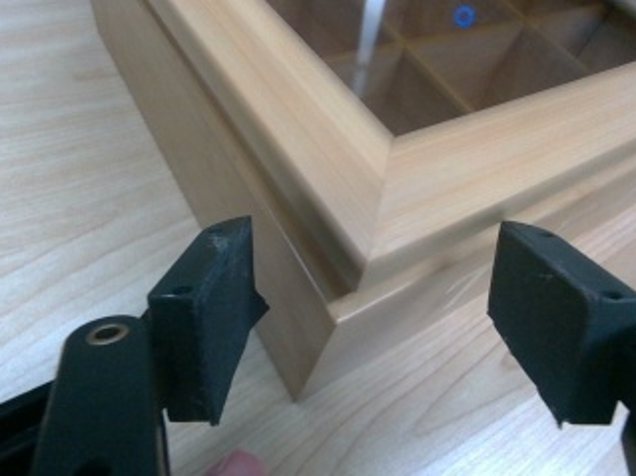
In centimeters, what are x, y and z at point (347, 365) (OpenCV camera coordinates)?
(1.0, 4.4, 14.9)

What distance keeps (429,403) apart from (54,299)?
14.3 centimetres

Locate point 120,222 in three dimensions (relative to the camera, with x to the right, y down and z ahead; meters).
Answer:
(-0.082, -0.007, 0.182)

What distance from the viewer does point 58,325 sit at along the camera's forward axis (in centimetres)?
15.6

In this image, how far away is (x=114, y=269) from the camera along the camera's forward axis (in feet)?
0.559

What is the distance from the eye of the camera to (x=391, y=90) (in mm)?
167

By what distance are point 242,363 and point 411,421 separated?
0.213ft

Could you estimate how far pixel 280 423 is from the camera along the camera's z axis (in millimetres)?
149

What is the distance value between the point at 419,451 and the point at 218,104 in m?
0.131

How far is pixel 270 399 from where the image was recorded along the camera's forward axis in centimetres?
15.3

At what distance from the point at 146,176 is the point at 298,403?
0.119m

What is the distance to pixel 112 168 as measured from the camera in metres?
0.196

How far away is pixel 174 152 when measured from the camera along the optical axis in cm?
18.4

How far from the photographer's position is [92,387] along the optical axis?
5.8 centimetres

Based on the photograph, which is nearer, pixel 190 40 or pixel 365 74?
pixel 190 40

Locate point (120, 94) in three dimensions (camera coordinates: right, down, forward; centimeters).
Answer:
(-9.9, -7.2, 22.1)

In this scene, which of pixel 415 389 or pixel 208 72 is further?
pixel 415 389

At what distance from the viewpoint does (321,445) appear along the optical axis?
0.483 ft

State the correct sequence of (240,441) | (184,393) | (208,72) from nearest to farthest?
(184,393) → (208,72) → (240,441)

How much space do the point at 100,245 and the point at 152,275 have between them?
0.025 metres

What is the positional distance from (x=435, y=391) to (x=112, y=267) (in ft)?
0.436

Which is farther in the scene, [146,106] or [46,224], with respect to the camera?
[146,106]

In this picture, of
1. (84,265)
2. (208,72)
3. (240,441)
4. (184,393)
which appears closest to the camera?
(184,393)
